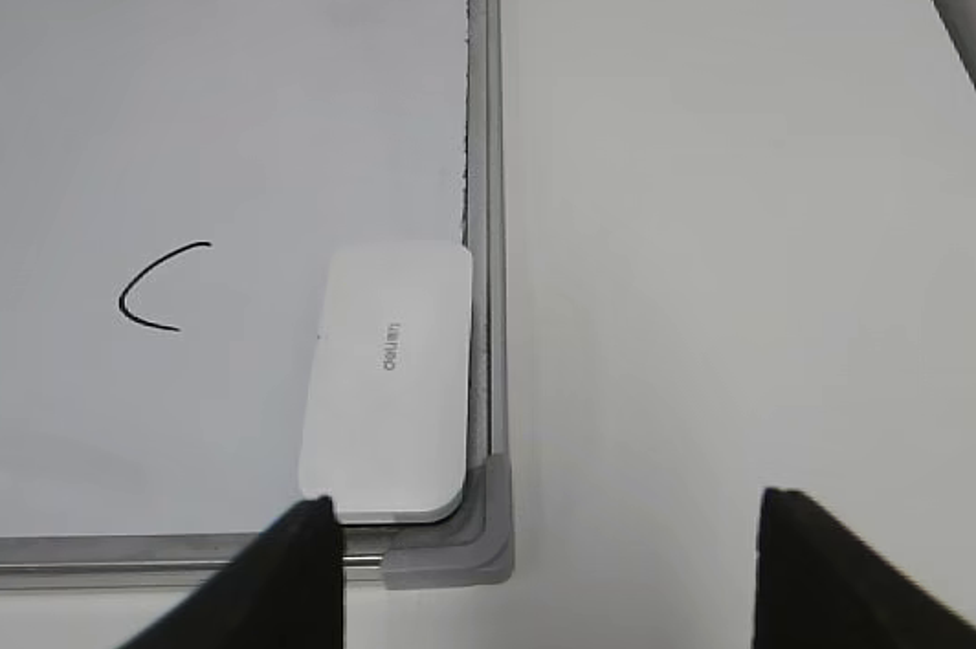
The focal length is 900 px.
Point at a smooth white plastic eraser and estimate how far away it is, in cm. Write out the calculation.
Location: (382, 450)
Edges: (310, 379), (466, 386)
Size in pixels = √((466 − 310)² + (386 − 379)²) = 156 px
Actual size ≈ 6.1 cm
Distance from the camera = focal length × actual size / size in pixels = 900 × 6.1 / 156 = 35.2 cm
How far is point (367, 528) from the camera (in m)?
0.34
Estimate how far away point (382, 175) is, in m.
0.46
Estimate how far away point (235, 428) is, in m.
0.37
